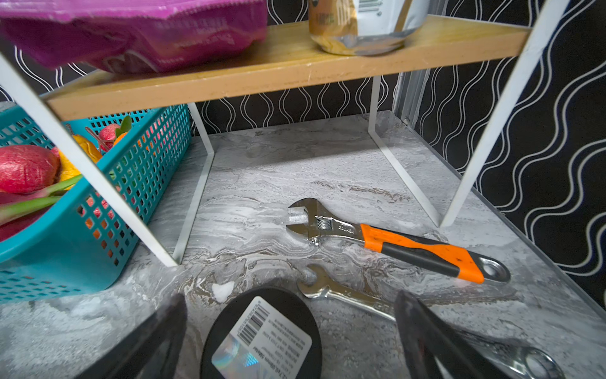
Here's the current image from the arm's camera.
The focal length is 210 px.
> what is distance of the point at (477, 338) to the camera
6.0 inches
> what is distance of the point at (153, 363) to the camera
2.9 inches
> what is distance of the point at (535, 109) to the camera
9.2 inches
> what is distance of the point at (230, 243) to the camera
9.3 inches
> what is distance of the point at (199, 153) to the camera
14.7 inches
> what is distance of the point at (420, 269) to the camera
7.7 inches
